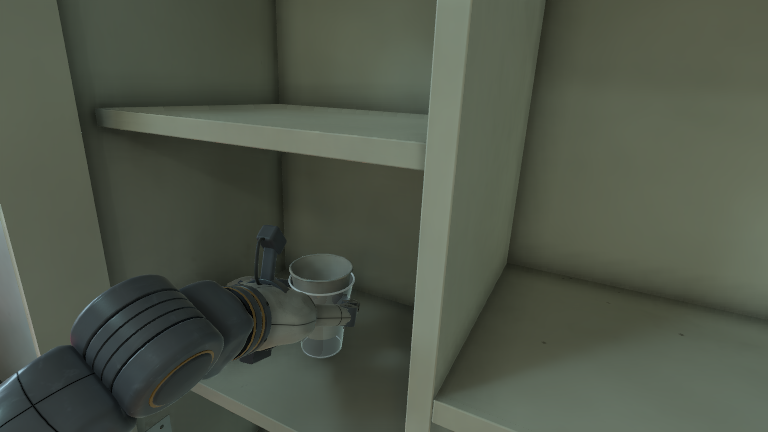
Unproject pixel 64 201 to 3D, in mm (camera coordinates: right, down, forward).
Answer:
(-311, -14, 387)

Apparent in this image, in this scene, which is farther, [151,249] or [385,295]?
[385,295]

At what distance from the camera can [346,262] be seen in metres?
0.503

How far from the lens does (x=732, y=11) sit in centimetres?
38.4

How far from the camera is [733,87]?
398mm

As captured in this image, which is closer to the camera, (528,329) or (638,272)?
(528,329)

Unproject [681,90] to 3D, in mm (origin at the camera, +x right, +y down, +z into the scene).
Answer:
(312, -132, 417)

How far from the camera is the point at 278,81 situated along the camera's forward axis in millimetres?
649

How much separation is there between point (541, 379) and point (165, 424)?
1.727ft

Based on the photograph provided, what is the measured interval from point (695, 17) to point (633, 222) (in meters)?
0.219

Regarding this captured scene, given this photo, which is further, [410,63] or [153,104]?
[410,63]

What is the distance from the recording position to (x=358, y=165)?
2.033ft

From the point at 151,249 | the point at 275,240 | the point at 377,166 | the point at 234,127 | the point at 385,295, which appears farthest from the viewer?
the point at 385,295

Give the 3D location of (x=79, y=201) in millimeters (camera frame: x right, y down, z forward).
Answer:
(-305, -15, 398)

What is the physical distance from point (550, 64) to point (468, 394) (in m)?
0.376

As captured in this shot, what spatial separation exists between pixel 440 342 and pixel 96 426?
0.685 ft

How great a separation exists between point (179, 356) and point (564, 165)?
449 millimetres

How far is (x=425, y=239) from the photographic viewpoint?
0.879 ft

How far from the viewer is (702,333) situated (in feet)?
1.321

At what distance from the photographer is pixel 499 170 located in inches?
14.93

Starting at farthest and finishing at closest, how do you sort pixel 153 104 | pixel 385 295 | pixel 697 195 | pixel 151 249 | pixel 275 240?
pixel 385 295, pixel 151 249, pixel 153 104, pixel 697 195, pixel 275 240

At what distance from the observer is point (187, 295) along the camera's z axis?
286mm

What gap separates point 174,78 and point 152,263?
23.3 cm
